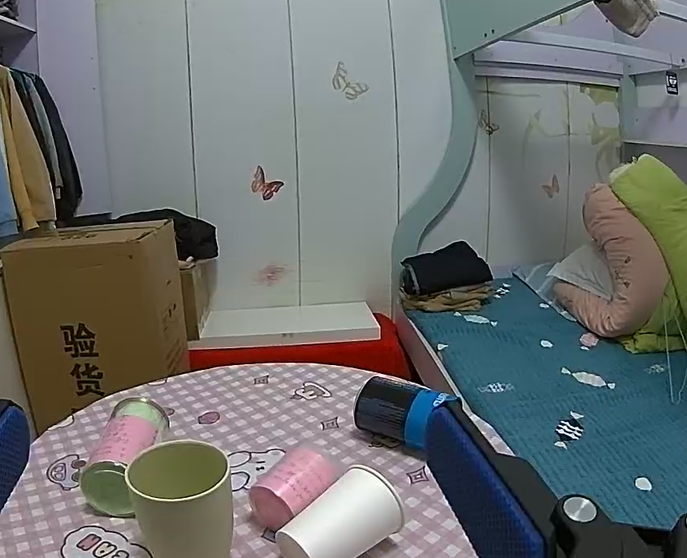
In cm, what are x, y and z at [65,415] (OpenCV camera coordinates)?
(-79.3, 41.4, 124.3)

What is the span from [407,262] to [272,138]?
2.250 ft

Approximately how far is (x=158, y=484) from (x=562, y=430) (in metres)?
0.94

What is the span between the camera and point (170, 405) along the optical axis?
62.1cm

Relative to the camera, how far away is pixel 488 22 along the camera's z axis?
142.2 centimetres

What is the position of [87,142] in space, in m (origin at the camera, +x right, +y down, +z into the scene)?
(-0.954, -0.530, 1.651)

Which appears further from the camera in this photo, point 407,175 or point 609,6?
point 407,175

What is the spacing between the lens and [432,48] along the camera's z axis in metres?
1.81

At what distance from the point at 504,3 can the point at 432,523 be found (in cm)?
140.9

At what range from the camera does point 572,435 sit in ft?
3.24

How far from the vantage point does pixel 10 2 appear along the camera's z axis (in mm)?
1306

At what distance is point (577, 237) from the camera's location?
82.07 inches

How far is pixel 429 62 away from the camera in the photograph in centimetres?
182.4

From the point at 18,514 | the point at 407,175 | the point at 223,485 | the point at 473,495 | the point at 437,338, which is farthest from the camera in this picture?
the point at 407,175

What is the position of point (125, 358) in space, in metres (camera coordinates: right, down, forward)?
(-0.575, 0.218, 1.221)

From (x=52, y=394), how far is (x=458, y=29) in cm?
187.4

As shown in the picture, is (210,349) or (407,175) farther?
(407,175)

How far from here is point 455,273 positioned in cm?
176.7

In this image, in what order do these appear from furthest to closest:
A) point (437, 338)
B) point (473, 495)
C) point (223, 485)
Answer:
point (437, 338), point (223, 485), point (473, 495)

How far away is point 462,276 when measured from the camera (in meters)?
1.76

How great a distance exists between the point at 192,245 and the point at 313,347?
0.55 meters

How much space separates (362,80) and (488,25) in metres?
0.57

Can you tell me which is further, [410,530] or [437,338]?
[437,338]
